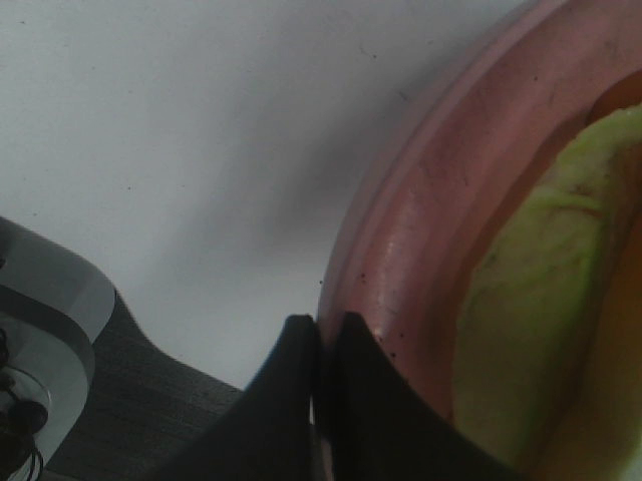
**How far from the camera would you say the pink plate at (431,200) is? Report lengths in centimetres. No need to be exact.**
12 cm

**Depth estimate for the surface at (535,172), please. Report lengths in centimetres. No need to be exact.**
13 cm

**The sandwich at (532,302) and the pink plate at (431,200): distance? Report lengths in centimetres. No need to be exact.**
4 cm

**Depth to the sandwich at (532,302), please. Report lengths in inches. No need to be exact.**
5 in

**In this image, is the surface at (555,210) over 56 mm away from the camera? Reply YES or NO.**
YES

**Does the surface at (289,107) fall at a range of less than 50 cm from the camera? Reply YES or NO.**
YES

